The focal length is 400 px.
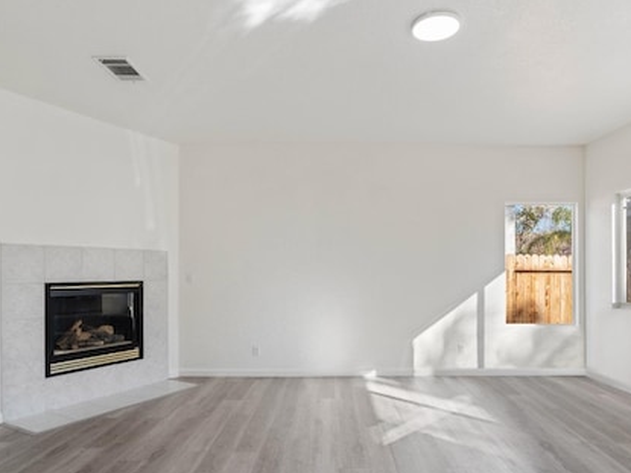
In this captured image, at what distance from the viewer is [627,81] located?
10.5 ft

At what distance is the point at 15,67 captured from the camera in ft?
10.6

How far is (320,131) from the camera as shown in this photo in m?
4.55

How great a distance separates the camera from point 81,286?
4.00 metres

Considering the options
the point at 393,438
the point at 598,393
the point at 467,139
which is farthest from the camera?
the point at 467,139

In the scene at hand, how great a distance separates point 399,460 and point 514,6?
282 centimetres

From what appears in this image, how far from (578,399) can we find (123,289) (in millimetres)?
4750

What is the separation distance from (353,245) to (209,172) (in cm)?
195

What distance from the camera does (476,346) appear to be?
4652mm

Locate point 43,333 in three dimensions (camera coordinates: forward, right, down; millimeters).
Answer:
(3693, -2438, 891)

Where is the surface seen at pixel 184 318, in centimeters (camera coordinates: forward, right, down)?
(484, -155, 100)

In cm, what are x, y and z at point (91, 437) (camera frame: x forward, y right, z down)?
(300, -167, 152)

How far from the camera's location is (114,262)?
14.1ft

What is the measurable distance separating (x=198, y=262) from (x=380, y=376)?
8.43ft

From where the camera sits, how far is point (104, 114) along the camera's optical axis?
416cm

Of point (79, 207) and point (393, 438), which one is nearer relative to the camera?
point (393, 438)

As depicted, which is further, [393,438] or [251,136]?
[251,136]

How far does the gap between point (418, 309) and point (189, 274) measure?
2786mm

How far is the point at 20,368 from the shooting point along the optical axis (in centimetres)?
351

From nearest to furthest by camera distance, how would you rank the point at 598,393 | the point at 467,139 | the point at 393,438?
the point at 393,438 → the point at 598,393 → the point at 467,139

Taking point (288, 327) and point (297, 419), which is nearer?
point (297, 419)

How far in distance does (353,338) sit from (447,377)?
3.92 feet

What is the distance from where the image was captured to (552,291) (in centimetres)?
476
